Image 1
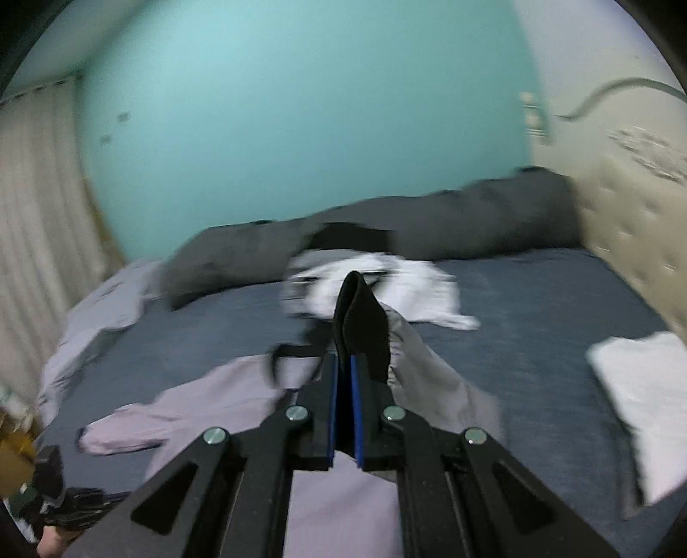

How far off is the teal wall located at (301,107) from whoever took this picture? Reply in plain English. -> About 892 millimeters from the camera.
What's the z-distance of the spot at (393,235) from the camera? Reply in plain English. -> Somewhere near 797 millimeters.
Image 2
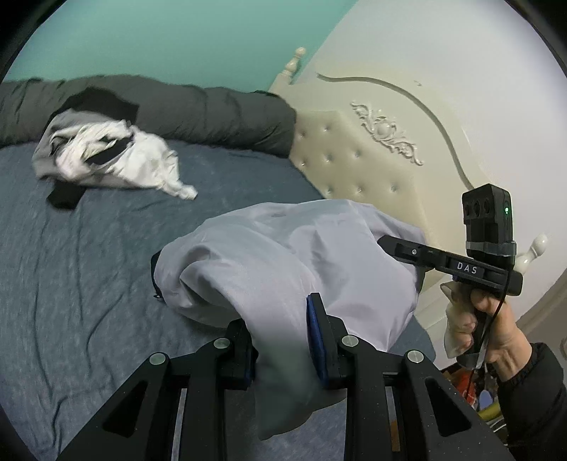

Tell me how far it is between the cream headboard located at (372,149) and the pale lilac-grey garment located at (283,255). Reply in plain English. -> 720 millimeters
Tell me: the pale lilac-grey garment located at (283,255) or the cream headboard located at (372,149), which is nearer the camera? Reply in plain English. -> The pale lilac-grey garment is in front.
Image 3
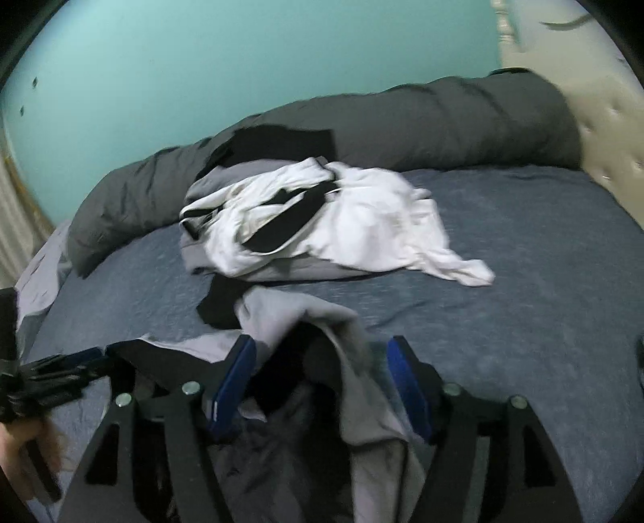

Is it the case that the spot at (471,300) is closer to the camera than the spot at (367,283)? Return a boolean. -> true
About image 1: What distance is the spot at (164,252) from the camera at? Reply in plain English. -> Close to 1358 millimeters.
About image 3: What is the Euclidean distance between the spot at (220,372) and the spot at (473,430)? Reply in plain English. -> It's about 88 millimeters.
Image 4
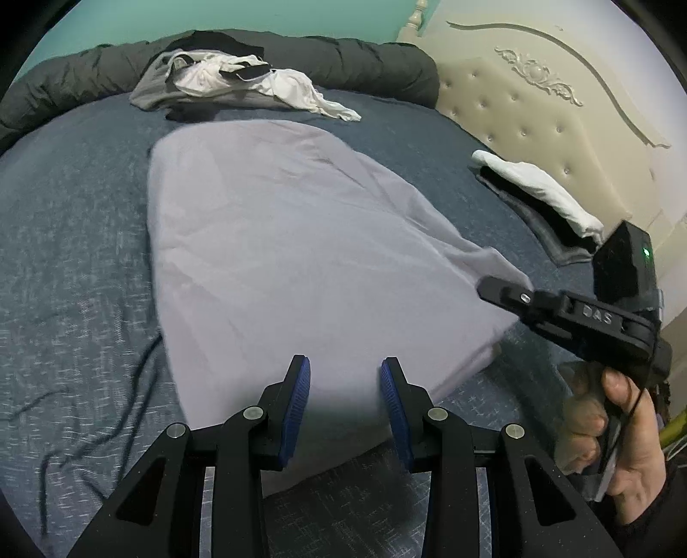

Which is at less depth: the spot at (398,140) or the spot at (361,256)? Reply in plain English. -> That's the spot at (361,256).
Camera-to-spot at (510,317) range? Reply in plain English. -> It's about 171 millimeters away.
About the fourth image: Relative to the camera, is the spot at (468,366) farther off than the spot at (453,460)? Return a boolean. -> true
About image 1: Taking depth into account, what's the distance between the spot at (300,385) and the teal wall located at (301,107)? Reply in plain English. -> Around 1043 millimeters.
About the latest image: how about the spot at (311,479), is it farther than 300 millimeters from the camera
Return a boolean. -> false
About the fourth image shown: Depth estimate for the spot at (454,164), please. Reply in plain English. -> Roughly 541 millimeters from the viewpoint.
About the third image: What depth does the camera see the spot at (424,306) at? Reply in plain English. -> It's roughly 269 millimeters from the lens.
